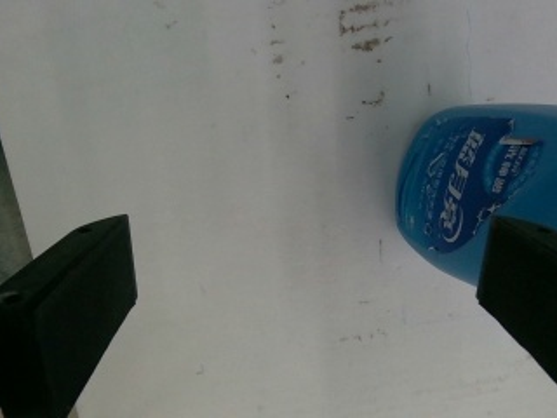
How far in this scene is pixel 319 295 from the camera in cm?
26.5

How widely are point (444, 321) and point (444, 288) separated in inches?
1.00

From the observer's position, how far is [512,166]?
0.454 feet

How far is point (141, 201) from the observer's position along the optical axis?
0.250 m

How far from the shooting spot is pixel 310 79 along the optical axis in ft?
0.767

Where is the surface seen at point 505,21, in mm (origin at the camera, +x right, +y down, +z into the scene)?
(136, -112, 228)

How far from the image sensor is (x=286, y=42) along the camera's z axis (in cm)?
22.9

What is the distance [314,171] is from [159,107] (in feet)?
0.349

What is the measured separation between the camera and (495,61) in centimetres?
23.3

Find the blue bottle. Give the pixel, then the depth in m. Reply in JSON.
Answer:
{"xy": [503, 166], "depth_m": 0.143}

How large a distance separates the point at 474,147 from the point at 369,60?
9.7cm

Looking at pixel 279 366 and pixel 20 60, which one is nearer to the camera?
pixel 20 60

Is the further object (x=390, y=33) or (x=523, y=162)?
(x=390, y=33)

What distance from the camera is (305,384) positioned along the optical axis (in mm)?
281

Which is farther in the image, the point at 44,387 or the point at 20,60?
the point at 20,60

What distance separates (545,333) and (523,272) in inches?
0.51

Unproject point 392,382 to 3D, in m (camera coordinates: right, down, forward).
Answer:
(0.084, 0.128, 0.281)

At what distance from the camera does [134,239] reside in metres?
0.256
